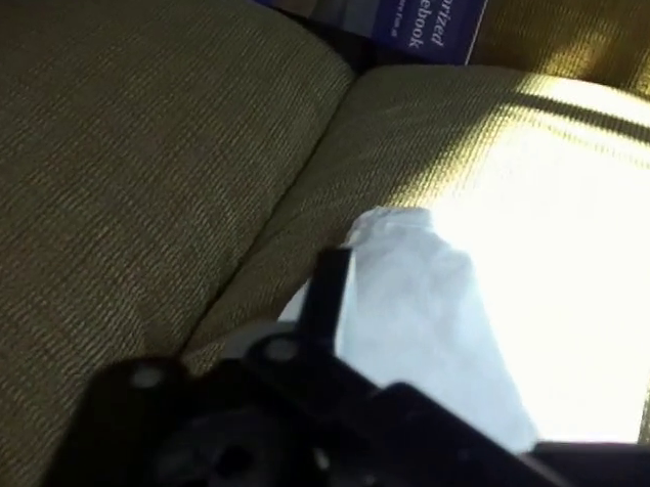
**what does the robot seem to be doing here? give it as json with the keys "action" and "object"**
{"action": "handling or picking up", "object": "white cloth"}

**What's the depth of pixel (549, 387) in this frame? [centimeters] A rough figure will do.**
35 centimetres

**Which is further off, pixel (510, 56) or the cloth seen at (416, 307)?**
Pixel (510, 56)

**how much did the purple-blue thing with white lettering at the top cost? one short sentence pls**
i can't tell what it cost from the photo.

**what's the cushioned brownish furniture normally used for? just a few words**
sitting or lounging on

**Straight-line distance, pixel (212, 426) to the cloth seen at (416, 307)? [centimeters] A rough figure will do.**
26 centimetres

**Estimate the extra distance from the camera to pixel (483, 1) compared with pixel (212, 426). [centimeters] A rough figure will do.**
47 centimetres

